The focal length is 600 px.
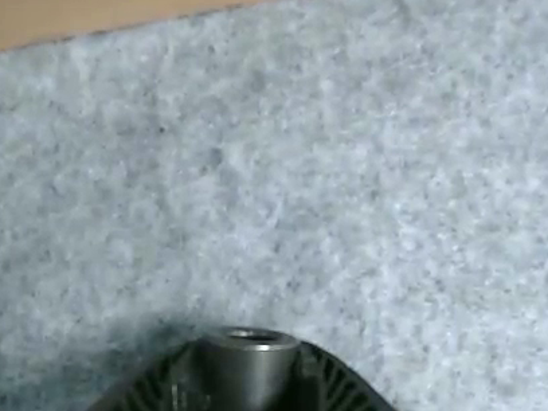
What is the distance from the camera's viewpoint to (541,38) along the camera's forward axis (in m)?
0.164

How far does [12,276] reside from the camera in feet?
0.475

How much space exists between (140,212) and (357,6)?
0.081 meters

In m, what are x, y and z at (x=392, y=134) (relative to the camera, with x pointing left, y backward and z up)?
(-0.030, -0.156, 0.018)

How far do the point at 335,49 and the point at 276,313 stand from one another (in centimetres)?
7.2

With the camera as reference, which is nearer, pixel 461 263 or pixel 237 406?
pixel 237 406

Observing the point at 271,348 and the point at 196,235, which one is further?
the point at 196,235

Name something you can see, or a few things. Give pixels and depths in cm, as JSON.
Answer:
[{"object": "dark metal sleeve", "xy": [239, 407], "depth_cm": 10.8}]

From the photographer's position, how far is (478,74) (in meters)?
0.161

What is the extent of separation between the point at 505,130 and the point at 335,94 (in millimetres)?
44

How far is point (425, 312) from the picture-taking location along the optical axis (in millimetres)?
142

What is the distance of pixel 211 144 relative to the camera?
15.5 centimetres

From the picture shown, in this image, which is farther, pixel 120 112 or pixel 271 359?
pixel 120 112

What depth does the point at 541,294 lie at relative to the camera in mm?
143

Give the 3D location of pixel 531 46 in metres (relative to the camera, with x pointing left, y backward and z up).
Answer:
(-0.068, -0.164, 0.042)

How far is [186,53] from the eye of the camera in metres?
0.164

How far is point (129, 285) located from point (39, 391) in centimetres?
3.1

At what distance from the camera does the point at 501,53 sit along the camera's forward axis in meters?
0.163
